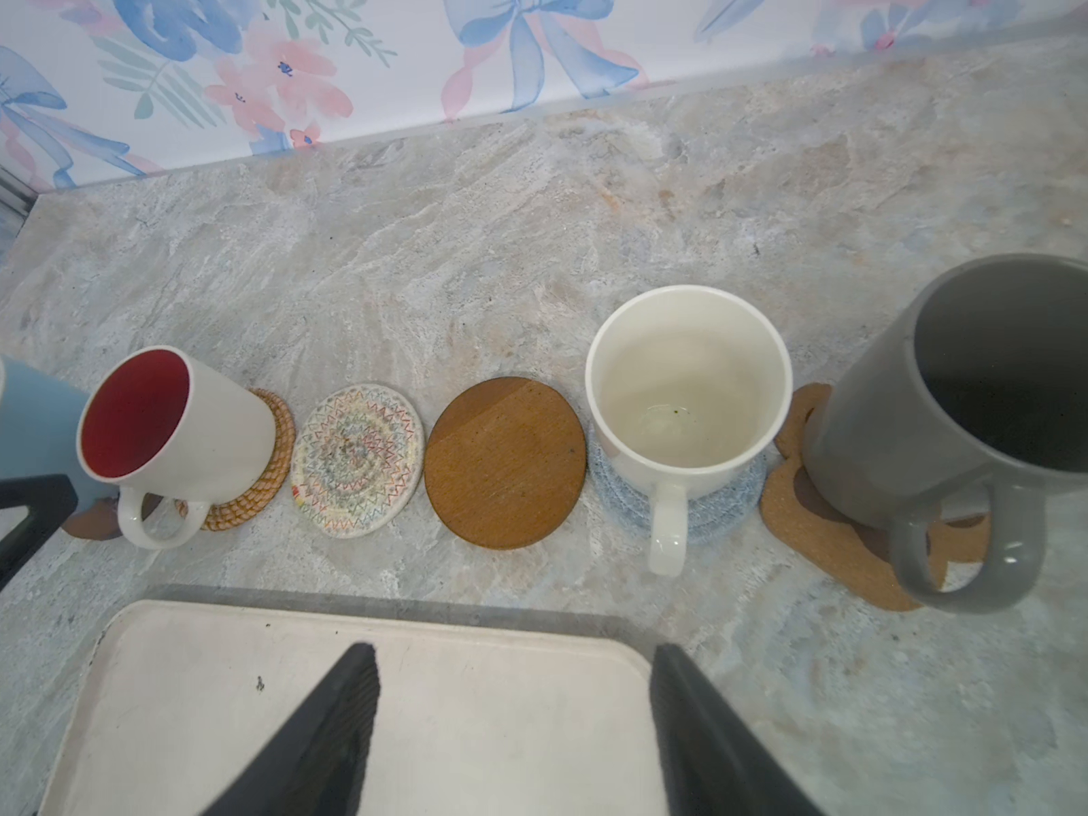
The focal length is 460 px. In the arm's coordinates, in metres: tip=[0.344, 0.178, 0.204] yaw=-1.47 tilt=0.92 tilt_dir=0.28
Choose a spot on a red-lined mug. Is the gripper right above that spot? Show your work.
Red-lined mug: at (173, 434)
Where the gripper would land: (579, 646)
Offset right in the picture ≈ -0.224 m
Offset up in the picture ≈ 0.107 m
Picture right, in the arm's axes = (cos(yaw), sin(yaw)) = (cos(-1.47), sin(-1.47)) = (0.101, -0.995)
Picture up, in the arm's axes = (-sin(yaw), cos(yaw)) = (0.995, 0.101)
Move = offset right * picture right + offset up * picture up = -0.224 * (0.101, -0.995) + 0.107 * (0.995, 0.101) = (0.084, 0.234) m
New position = tip + move = (0.344, 0.178) + (0.084, 0.234) = (0.428, 0.412) m
Length of the move = sqrt(0.084^2 + 0.234^2) = 0.249 m
Lined up (within 0.02 m)? 0.249 >= 0.02, so no
